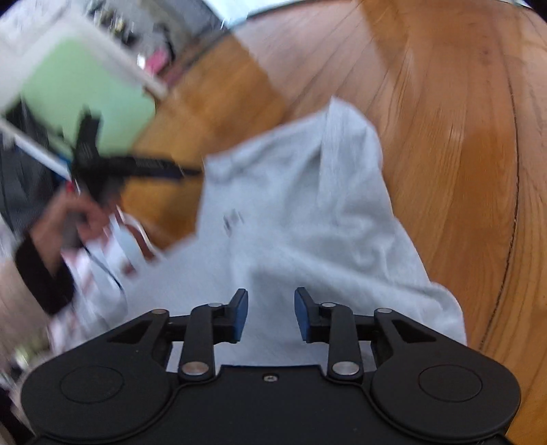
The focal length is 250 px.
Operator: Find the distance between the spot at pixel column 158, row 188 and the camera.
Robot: around 50.8 centimetres
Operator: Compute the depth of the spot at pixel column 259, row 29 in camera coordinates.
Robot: around 79.2 centimetres
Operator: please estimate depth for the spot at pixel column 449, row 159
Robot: around 20.4 centimetres
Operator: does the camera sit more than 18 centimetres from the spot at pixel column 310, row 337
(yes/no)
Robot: no
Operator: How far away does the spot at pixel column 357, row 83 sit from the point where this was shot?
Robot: around 32.8 centimetres
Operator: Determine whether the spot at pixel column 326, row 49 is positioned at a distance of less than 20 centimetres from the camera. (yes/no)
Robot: no
